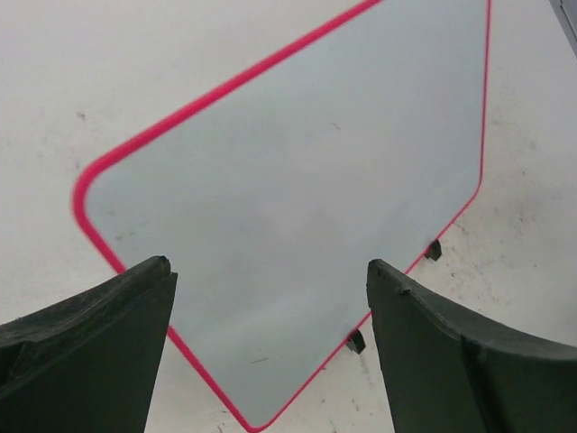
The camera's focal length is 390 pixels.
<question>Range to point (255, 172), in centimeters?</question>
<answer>Around 25.4 cm.</answer>
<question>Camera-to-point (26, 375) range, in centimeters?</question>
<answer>Estimated at 6.4 cm.</answer>
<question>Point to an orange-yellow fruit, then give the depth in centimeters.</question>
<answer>I can't spot any orange-yellow fruit.</answer>
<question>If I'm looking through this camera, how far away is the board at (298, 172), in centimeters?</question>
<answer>Maybe 28.1 cm.</answer>
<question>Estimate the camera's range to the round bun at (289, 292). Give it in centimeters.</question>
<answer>I can't answer that: there isn't a round bun in the photo.</answer>
